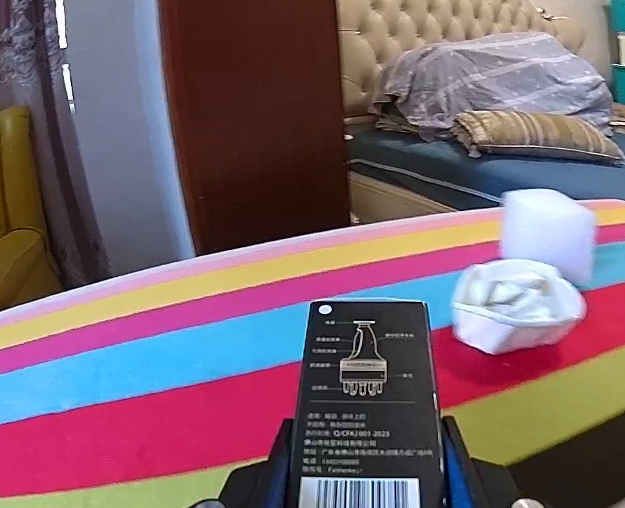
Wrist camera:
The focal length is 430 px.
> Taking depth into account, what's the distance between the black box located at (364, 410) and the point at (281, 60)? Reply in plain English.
Approximately 0.633 metres.
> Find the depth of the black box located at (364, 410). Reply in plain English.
Looks like 0.109 metres.
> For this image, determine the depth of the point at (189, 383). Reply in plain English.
Close to 0.251 metres.
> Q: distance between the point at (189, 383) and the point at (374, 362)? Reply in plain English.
Close to 0.167 metres.
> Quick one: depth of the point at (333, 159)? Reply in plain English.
Approximately 0.724 metres.
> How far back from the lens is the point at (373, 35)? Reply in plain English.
It's about 1.826 metres away.
